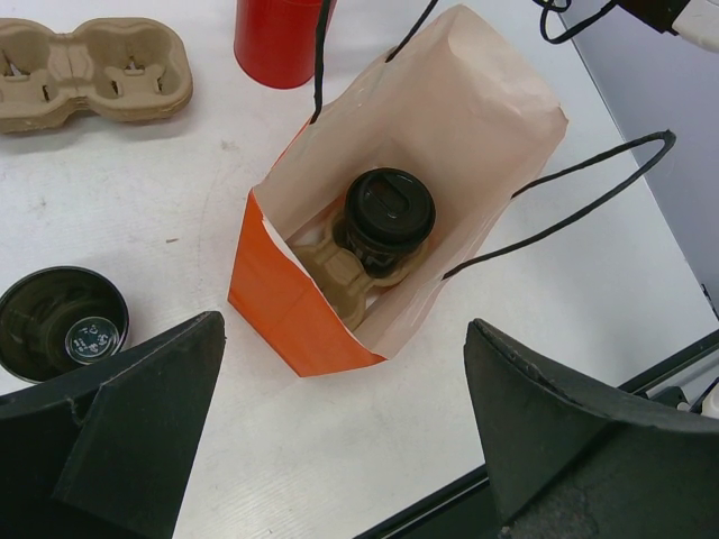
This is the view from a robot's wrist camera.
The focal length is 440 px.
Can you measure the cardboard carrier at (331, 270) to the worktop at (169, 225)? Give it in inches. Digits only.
7.0
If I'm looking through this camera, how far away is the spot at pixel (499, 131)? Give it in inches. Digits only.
13.2
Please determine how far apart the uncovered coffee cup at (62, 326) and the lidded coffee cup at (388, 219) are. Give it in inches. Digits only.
12.1
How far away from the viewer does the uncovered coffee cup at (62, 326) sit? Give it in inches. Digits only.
15.4
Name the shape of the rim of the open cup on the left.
Round, like a circle
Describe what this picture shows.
A gripper is over a white table holding an open orange paper bag with a black lidded cup and a tan holder inside, with an open dark cup, a red cylindrical object and another tan holder nearby.
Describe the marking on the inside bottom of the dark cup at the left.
It has a pale round marking with small print on it.
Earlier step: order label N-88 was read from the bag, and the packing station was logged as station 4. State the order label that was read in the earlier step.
N-88
